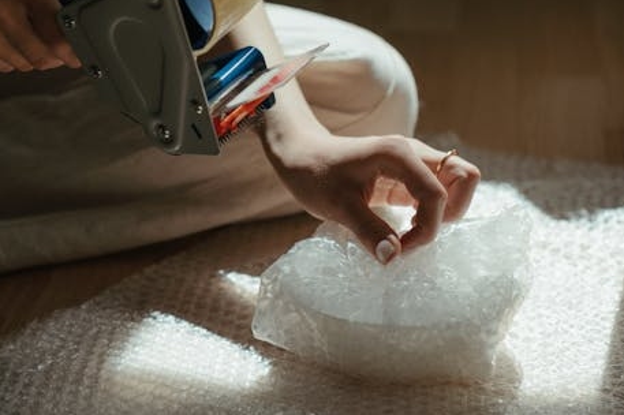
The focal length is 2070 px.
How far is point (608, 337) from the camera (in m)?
1.55
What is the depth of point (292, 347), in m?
1.52
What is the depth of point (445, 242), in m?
1.53
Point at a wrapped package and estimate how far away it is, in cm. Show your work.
Pixel: (400, 301)
Edge pixels: (253, 320), (529, 281)
Size in the image = √((529 - 253)² + (320 - 281)²) = 279 px
True size ≈ 20.0 cm
Depth = focal length × true size / size in the image = 2070 × 20.0 / 279 = 148.4 cm
